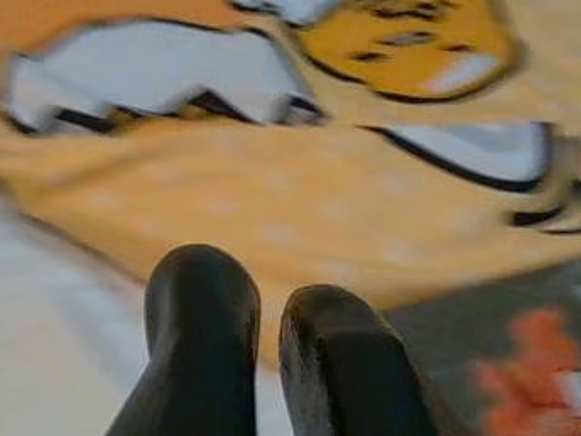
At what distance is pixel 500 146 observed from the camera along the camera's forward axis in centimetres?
27.9

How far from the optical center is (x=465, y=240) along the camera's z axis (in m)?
0.248

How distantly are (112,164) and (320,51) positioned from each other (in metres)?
0.136

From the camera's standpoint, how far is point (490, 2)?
41.2cm

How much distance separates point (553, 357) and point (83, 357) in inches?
5.89

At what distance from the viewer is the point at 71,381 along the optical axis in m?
0.219

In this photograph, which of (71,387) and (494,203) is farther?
(494,203)

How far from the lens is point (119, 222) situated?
256 millimetres

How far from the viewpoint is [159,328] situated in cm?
8.6

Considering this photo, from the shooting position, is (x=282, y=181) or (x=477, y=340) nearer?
(x=477, y=340)

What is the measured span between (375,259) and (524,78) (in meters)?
0.161

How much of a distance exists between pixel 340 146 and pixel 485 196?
0.191 ft

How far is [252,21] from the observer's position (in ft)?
1.210

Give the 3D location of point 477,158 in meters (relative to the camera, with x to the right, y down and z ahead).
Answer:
(0.071, -0.023, 0.275)

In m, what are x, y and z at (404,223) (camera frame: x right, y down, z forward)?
(0.040, 0.002, 0.252)

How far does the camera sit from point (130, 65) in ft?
1.070

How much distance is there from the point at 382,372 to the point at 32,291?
0.654ft

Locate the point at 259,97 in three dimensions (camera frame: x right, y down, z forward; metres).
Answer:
(-0.015, -0.055, 0.317)

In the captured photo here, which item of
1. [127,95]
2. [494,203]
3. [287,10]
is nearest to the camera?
[494,203]

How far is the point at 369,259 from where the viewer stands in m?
0.243

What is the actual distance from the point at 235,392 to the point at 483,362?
0.161 meters

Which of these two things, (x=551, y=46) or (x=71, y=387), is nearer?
(x=71, y=387)

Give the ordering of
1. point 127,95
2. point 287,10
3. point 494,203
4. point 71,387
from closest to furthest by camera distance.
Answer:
point 71,387
point 494,203
point 127,95
point 287,10
